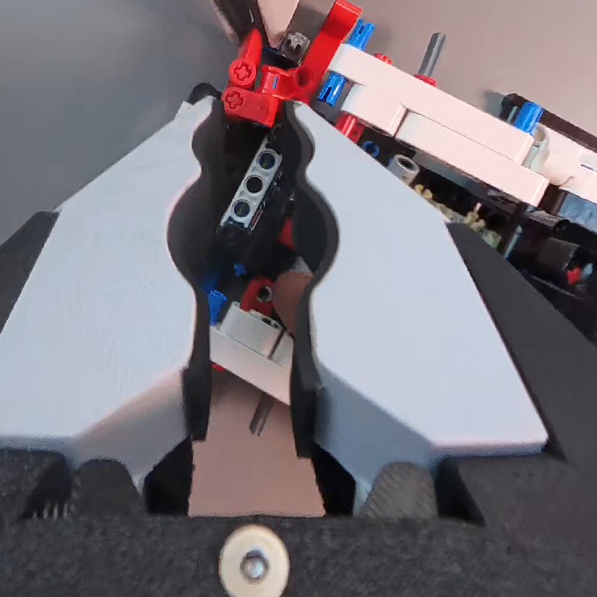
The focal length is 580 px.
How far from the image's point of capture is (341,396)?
0.075 metres

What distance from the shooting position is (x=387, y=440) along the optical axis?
0.073 metres

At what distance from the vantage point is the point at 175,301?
0.265 feet

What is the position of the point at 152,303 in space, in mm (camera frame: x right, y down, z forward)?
(-20, 0, 81)

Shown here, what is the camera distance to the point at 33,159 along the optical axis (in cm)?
17.8

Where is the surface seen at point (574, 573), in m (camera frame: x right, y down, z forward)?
(0.023, 0.022, 0.059)

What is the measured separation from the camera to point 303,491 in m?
0.214

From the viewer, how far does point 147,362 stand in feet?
0.243

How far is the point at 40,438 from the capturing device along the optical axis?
0.067 meters

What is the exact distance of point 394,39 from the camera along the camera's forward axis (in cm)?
17.9

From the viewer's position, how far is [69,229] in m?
0.090
